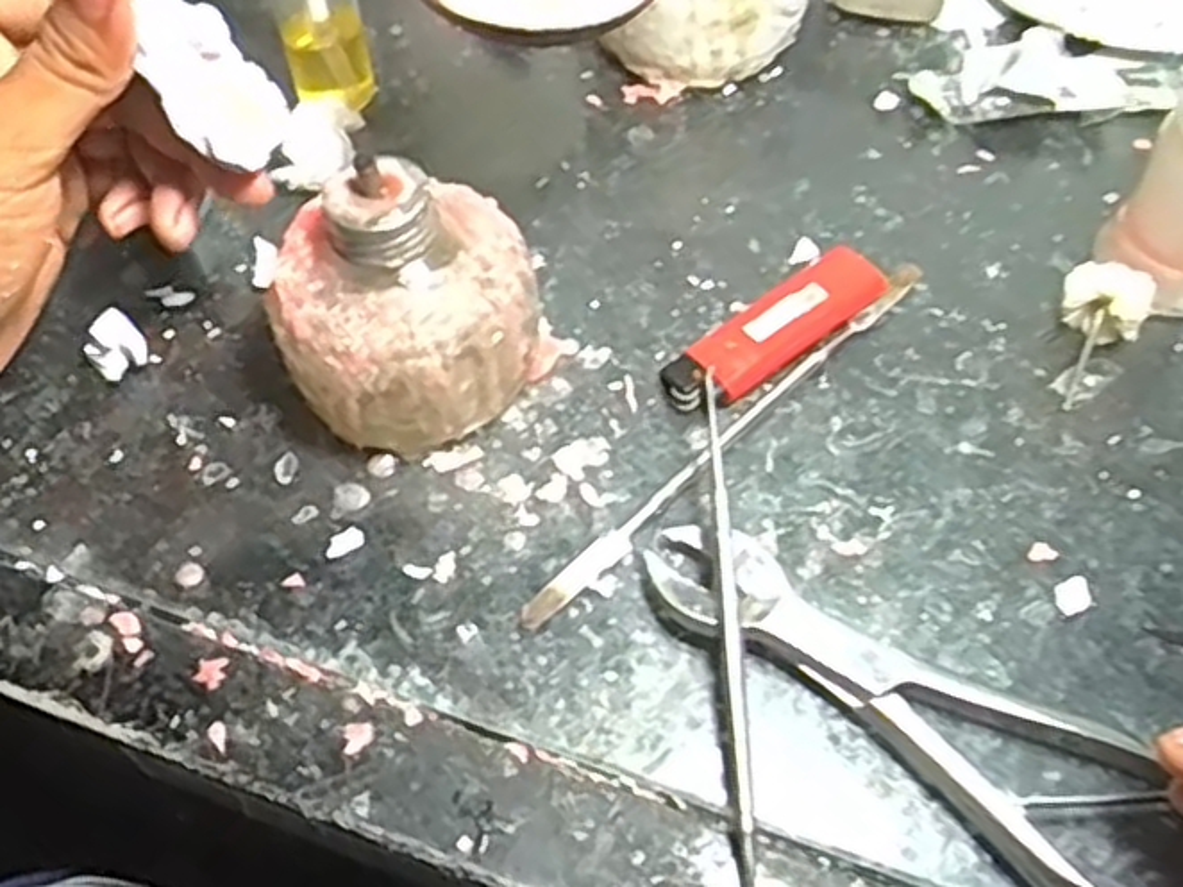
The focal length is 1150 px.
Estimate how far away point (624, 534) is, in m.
0.339
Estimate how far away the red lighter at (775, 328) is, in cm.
35.7
